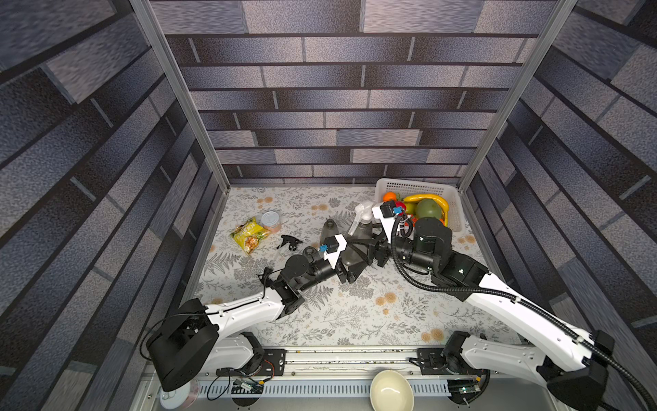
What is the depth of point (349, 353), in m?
0.785
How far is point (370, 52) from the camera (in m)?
0.830
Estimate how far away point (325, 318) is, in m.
0.843
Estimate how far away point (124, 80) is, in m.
0.660
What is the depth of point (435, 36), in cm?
79.6
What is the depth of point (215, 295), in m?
0.893
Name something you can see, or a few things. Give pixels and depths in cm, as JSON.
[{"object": "yellow snack packet", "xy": [248, 235], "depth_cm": 100.6}, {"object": "yellow banana", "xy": [444, 206], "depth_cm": 104.6}, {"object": "pink tin can", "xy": [270, 220], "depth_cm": 102.9}, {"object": "aluminium base rail", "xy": [405, 360], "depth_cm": 77.1}, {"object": "cream bowl", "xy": [390, 390], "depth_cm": 70.4}, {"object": "black spray nozzle", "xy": [286, 239], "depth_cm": 102.6}]
